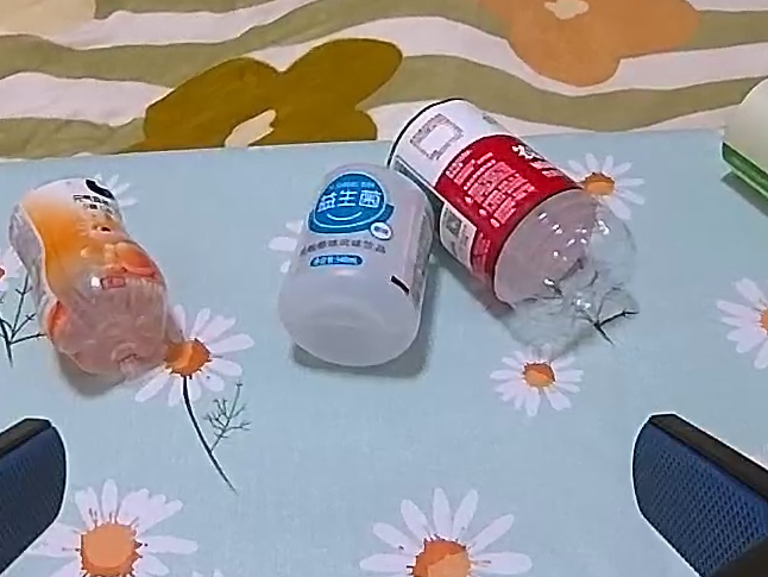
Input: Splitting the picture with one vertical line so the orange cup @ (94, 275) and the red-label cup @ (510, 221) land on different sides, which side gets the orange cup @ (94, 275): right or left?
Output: Left.
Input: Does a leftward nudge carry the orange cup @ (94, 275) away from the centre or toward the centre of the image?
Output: Away from the centre.
